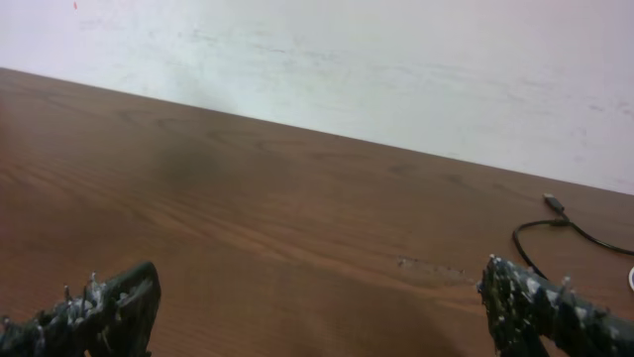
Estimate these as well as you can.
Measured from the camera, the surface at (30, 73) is 772mm away.
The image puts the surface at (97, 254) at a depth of 321mm.
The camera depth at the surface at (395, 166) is 547mm.
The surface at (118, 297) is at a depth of 76mm.
